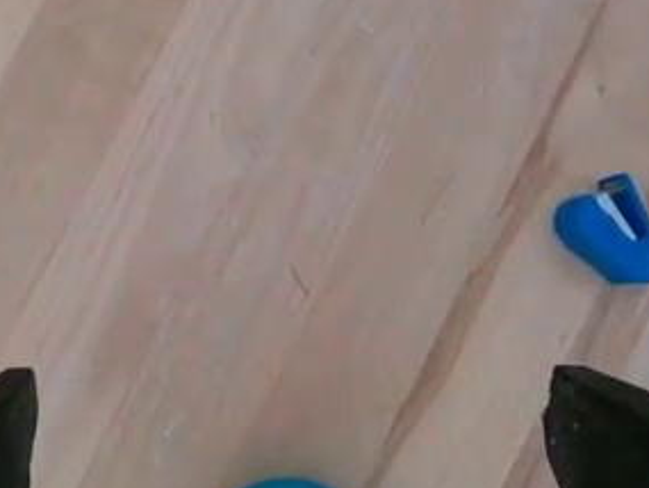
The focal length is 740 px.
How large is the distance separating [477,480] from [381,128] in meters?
0.13

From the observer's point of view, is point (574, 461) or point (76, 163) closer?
point (574, 461)

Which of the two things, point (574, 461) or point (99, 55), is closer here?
point (574, 461)

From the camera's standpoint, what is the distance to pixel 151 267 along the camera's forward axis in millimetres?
262

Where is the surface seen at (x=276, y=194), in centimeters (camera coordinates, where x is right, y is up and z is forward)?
(-1.8, 1.8, 27.2)

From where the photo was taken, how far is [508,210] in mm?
287

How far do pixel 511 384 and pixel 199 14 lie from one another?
0.586 ft

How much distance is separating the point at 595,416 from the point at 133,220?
0.20m

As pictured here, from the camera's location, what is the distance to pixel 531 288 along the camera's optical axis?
0.29 m

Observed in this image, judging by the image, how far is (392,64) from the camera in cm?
28.3

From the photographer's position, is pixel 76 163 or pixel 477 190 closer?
pixel 76 163

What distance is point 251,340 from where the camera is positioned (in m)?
0.27

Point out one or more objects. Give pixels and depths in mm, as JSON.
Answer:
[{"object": "blue clip", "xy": [611, 229], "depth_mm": 276}]

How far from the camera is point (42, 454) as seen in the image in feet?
0.82

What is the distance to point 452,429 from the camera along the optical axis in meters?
0.28

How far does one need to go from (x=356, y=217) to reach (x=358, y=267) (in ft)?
0.06

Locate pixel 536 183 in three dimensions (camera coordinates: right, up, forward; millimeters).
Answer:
(77, 22, 290)

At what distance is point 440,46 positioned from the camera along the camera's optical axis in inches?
11.27
